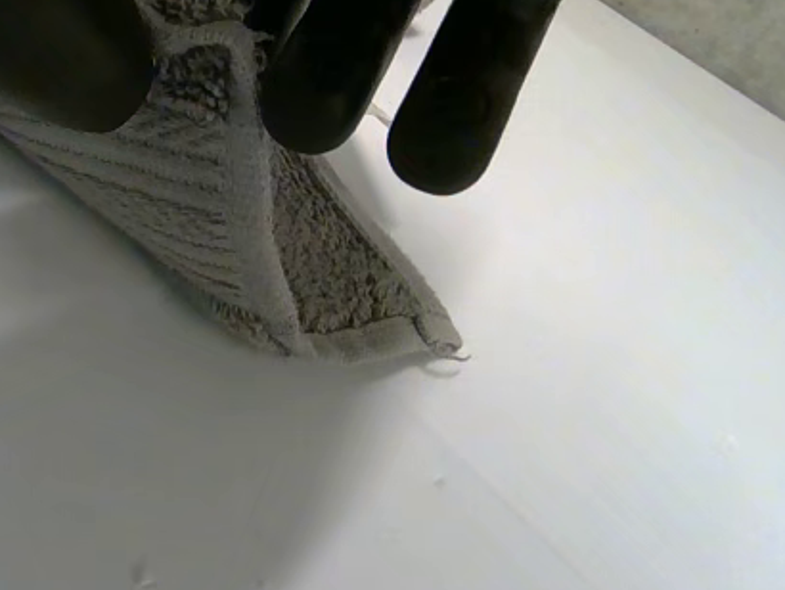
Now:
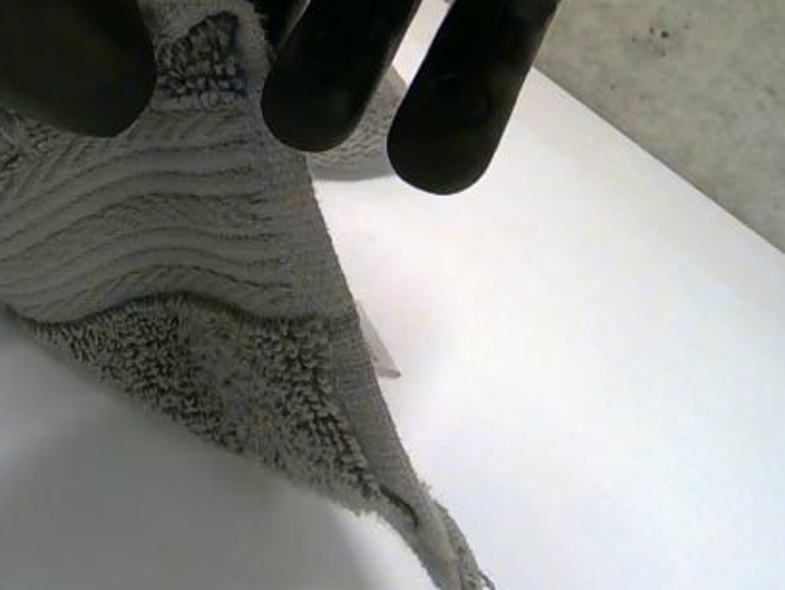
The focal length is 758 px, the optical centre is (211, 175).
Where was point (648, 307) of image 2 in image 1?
[693, 178]
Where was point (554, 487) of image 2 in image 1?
[625, 332]
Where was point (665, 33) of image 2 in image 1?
out of view
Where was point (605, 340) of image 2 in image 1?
[657, 203]
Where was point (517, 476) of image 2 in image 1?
[586, 320]
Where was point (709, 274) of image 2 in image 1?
[748, 154]
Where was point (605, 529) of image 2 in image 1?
[682, 372]
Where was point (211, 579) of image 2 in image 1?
[277, 404]
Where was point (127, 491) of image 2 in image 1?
[175, 317]
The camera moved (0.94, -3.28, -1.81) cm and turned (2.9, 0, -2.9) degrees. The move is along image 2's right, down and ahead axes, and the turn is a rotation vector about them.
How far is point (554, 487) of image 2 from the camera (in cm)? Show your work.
Same point in image 1: (625, 332)
Lens distortion: small
With the camera's turn undone = (625, 332) rotated by (-2.9, 0, 2.9) degrees = (621, 394)
Shift in y = 394 - 487 = -93 px
Pixels from centre = 394 - 175 = 219 px
Depth = (focal length · move down - pixels from centre · move ahead) / shift = (758 · (-3.28) - 219 · (-1.81)) / (-93) = (-2486.24 - (-396.39)) / (-93) = -2089.85 / (-93) = 22.5 cm
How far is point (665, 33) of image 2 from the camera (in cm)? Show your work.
Same point in image 1: out of view, so can't triangulate
Estimated depth ≈ 57.7 cm
